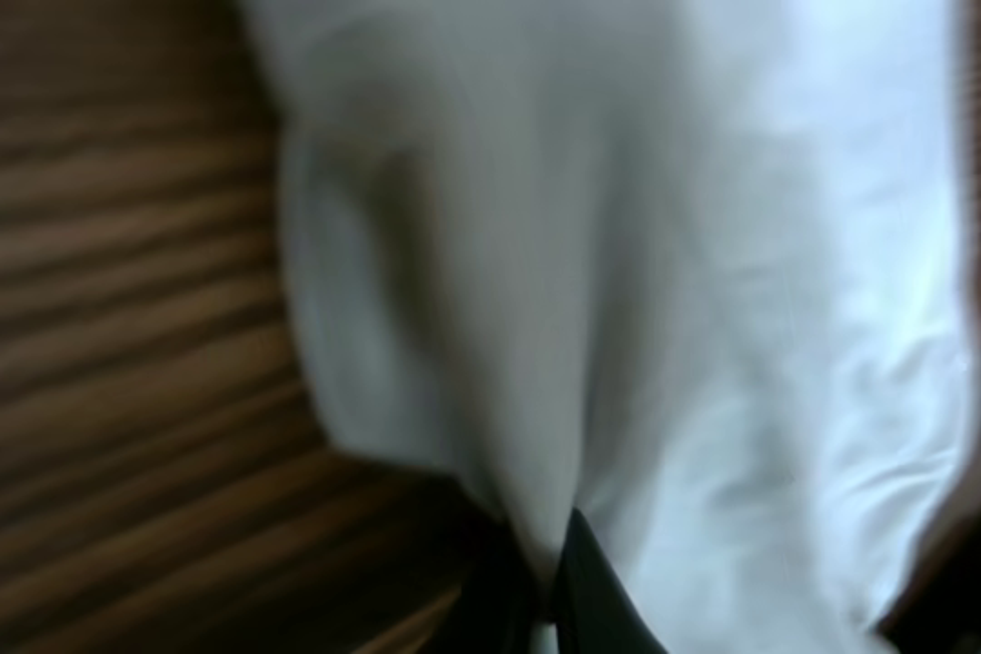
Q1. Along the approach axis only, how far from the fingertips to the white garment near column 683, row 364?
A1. 31 mm

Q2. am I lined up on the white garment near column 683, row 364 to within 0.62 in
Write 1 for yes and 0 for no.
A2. 0

